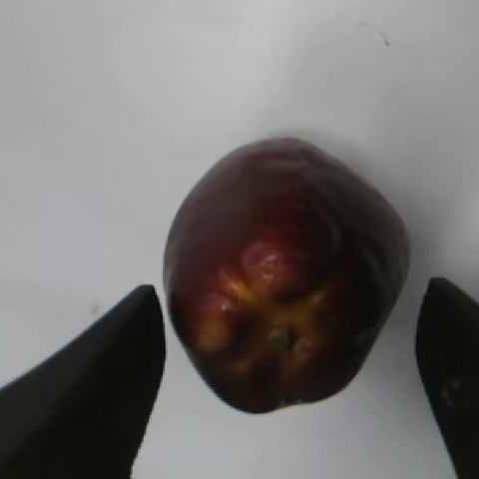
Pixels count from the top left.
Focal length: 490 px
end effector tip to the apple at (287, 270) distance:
3 centimeters
